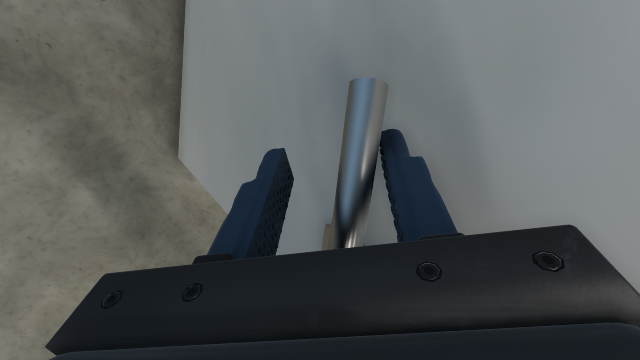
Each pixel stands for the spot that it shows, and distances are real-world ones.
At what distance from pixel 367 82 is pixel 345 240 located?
64 mm

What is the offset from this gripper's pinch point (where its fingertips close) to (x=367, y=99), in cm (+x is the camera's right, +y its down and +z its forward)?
(1.2, -2.0, -3.4)

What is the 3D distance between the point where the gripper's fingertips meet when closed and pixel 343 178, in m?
0.034

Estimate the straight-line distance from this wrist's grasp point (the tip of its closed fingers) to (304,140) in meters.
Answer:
0.130

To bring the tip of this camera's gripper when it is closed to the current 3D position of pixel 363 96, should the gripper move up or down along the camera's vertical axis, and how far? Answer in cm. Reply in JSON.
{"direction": "up", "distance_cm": 2.1}

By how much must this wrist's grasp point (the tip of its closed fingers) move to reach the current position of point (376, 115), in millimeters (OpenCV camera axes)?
(16, -14, -33)

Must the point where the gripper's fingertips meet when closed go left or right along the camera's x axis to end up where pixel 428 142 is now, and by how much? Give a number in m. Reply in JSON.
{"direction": "right", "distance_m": 0.052}

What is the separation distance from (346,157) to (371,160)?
0.010 meters

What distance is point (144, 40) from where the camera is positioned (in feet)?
2.972

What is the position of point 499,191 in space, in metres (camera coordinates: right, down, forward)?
(0.079, 0.005, 0.130)

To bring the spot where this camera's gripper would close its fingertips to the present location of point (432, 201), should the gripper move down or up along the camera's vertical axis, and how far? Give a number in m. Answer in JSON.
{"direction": "down", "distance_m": 0.019}

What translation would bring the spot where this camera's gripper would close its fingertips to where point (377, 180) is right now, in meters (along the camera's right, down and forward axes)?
(0.031, 0.012, 0.043)

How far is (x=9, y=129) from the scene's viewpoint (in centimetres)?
79.3

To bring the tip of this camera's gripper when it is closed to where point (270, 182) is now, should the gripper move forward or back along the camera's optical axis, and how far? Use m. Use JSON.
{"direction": "back", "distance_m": 0.028}

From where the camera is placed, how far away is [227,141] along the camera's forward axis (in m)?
0.499

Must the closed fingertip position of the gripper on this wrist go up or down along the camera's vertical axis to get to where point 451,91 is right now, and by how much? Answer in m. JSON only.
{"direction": "up", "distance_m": 0.033}

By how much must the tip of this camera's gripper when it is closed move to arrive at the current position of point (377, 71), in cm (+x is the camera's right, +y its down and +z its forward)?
(3.1, -6.0, 4.4)

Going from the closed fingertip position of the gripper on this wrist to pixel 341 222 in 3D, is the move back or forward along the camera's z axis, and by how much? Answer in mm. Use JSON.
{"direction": "back", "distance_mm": 32}

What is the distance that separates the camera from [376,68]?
19.7 cm
